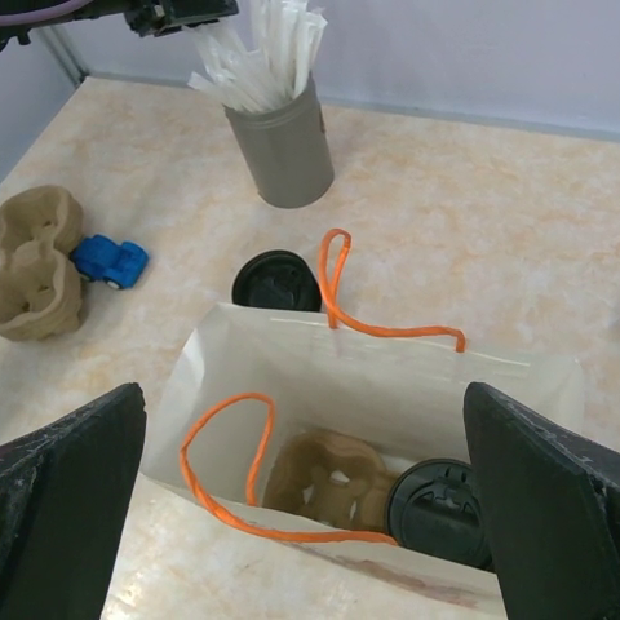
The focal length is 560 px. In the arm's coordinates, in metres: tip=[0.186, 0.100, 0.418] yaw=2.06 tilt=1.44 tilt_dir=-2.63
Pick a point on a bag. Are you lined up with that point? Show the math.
Bag: at (354, 384)
Spot straight below the gripper: (396, 582)
Gap right in the image ≈ -0.011 m
Gap up in the image ≈ 0.110 m
Image right, in the arm's axes = (cos(yaw), sin(yaw)) = (cos(2.06), sin(2.06)) = (-0.470, 0.883)
Image up, in the arm's axes = (-sin(yaw), cos(yaw)) = (-0.883, -0.470)
Move = gap right × image right + gap up × image up = -0.011 × (-0.470, 0.883) + 0.110 × (-0.883, -0.470) = (-0.092, -0.061) m
New position = tip + move = (0.186, 0.100) + (-0.092, -0.061) = (0.094, 0.039) m
Length of the move = √((-0.092)² + (-0.061)²) = 0.110 m
Lined up (within 0.02 m)? 0.110 ≥ 0.02, so no
